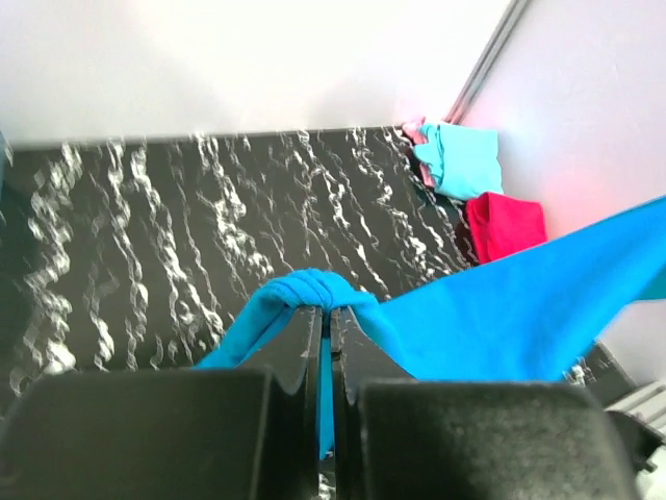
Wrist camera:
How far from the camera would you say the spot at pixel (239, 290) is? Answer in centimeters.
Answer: 63.7 centimeters
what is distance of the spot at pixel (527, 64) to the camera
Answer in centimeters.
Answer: 85.9 centimeters
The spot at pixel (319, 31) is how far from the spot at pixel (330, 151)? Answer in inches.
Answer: 9.5 inches
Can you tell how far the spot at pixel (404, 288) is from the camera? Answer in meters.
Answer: 0.722 meters
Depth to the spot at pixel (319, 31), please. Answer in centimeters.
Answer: 73.3 centimeters
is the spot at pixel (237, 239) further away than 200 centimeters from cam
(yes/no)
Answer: no
